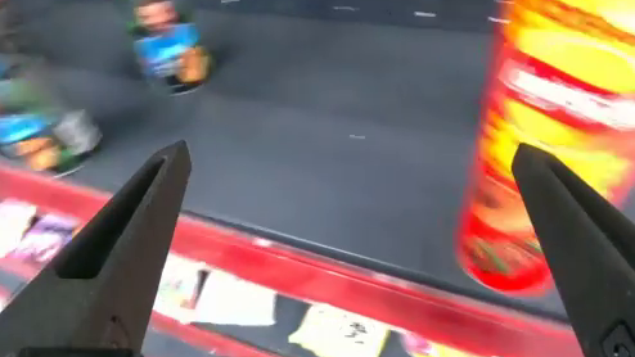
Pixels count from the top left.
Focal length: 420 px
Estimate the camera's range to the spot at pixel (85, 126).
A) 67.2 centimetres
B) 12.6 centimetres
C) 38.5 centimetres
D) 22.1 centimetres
C
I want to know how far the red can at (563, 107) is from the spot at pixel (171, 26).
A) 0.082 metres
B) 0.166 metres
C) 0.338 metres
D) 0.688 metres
C
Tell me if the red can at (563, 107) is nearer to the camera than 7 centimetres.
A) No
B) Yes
A
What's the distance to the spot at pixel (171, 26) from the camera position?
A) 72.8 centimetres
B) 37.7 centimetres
B
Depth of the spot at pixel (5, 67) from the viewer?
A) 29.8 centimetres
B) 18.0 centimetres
A
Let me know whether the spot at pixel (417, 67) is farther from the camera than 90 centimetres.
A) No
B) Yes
A
